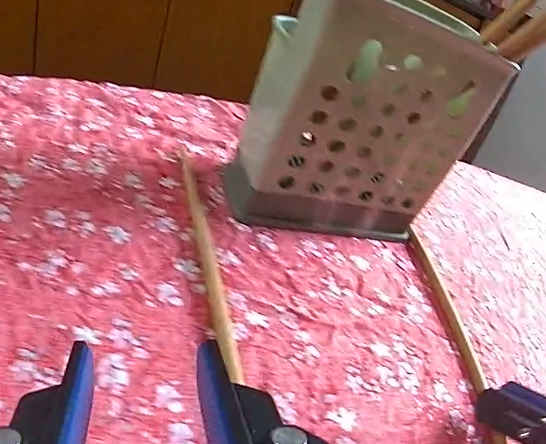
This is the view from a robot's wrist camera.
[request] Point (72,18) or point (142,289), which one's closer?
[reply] Measured from the camera, the closer of point (142,289) and point (72,18) is point (142,289).
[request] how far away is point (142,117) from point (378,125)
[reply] Point (378,125) and point (142,117) sit about 16.4 cm from each other.
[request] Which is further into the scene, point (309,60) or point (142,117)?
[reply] Of point (309,60) and point (142,117), the camera is farther from point (142,117).
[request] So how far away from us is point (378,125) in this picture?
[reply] Relative to the camera, point (378,125) sits at a depth of 23.2 cm.
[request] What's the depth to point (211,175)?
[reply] Point (211,175) lies at roughly 28.0 cm from the camera.
